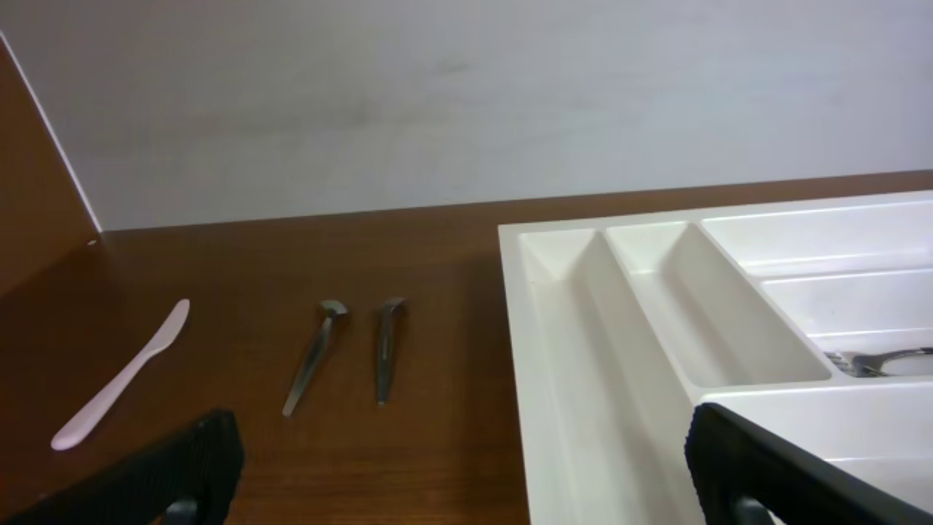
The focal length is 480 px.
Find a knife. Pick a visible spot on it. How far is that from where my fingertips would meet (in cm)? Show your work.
Where the fingertips would meet: pixel (463, 431), depth ≈ 9.5 cm
Knife: pixel (121, 378), depth ≈ 37.1 cm
Forward = object depth − fingertip depth = 37.1 − 9.5 = 27.6 cm
Right of the fingertips ≈ -27.4 cm
Down from the fingertips ≈ 5.7 cm
Straight-line distance = √(forward² + right² + down²) = √(27.6² + (-27.4)² + 5.7²) = 39.3 cm
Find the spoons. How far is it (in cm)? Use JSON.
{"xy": [318, 349], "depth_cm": 38.3}
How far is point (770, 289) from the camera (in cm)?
33.7
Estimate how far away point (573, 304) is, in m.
0.413
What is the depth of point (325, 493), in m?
0.272
